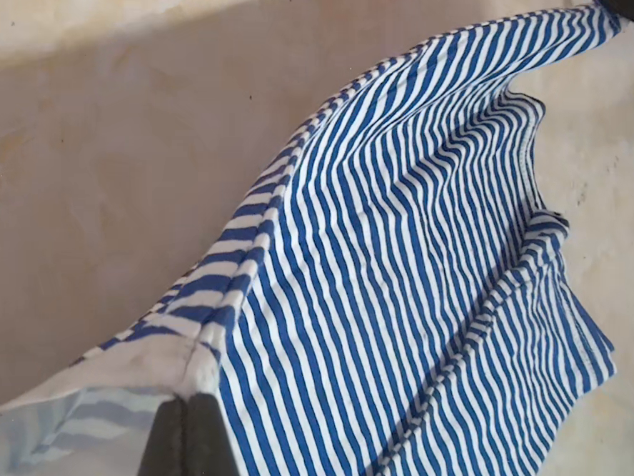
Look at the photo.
Find out if the spot at column 398, row 389 is farther than 50cm from the camera
Return a boolean. Answer: False
what is distance between the spot at column 83, row 39 and the spot at column 24, row 43
Use cm. A rough figure will do. Answer: 2
Depth to the spot at column 351, row 76, please. Use cm. A rough figure will do. Answer: 27
From the camera's point of view, which is nearer: the spot at column 24, row 43 or the spot at column 402, row 29? Answer: spot at column 24, row 43
Give me the direct distance from the spot at column 398, row 389 to the spot at column 402, row 29. Use cm. A rough figure will do. Answer: 19
